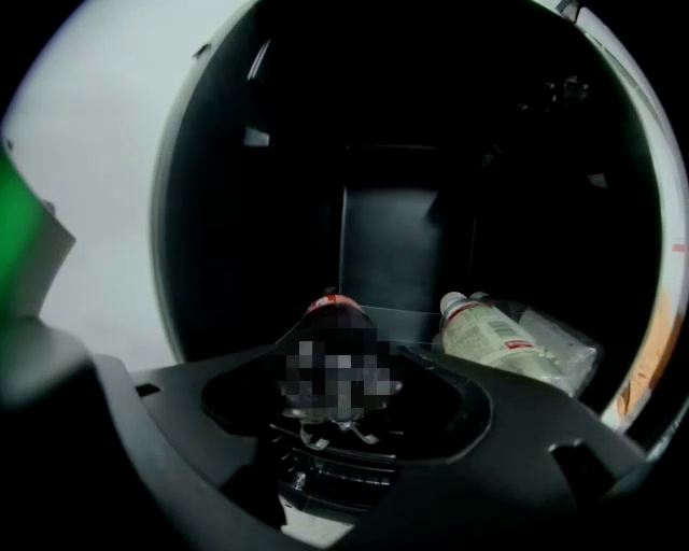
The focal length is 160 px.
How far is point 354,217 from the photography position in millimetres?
342

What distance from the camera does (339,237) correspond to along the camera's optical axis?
354 mm

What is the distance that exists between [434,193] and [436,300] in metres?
0.228

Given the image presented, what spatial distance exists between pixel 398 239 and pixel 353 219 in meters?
0.106

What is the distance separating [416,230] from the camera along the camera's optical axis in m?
0.313

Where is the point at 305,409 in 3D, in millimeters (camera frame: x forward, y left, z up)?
(67, 20, -72)

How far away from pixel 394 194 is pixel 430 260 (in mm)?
158

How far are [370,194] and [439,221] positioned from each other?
15.4 cm

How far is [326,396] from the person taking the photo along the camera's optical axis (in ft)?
0.234

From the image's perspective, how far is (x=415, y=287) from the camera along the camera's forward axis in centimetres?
33.3

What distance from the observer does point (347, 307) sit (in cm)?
12.2

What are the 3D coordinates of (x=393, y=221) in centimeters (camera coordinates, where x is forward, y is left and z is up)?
(32.1, -10.4, 10.3)

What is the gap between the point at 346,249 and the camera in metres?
0.358

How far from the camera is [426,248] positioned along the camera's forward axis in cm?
31.3

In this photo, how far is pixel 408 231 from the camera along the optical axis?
0.317 metres

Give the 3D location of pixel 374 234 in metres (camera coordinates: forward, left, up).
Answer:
(0.337, -0.065, 0.078)
